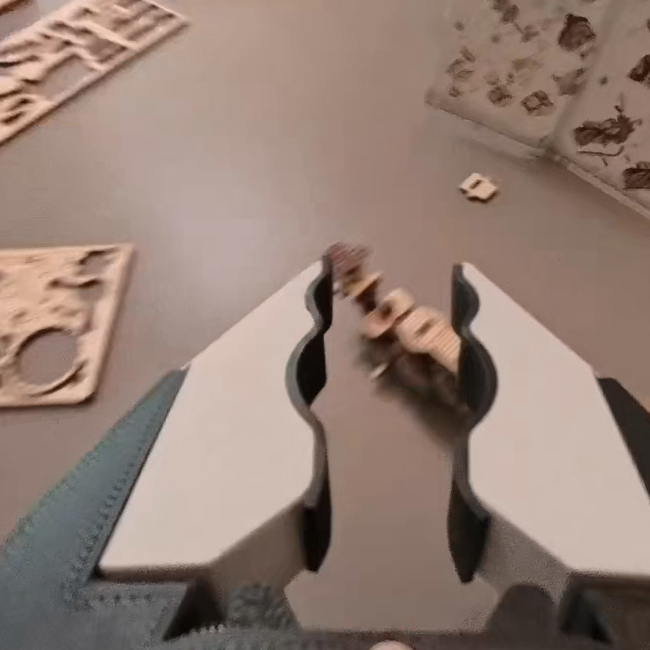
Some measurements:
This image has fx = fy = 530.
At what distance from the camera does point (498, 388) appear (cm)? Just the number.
8.8

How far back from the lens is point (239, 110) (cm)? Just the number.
35.6

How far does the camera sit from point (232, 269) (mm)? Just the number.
294

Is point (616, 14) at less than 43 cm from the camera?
Yes.

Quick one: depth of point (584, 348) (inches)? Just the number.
9.6

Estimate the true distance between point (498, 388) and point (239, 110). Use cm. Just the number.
32.1

